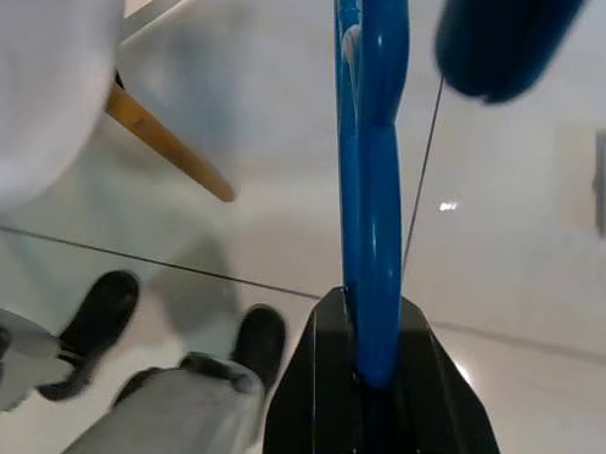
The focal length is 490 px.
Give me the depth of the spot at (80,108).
Estimated at 28.2 centimeters.
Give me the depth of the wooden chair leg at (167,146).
Estimated at 50.4 centimeters.
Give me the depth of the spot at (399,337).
Estimated at 7.7 centimeters.
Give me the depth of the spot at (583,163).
Estimated at 61.5 centimeters.
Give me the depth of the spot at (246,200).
Estimated at 65.3 centimeters.
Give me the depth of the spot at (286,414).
Estimated at 6.8 centimeters.
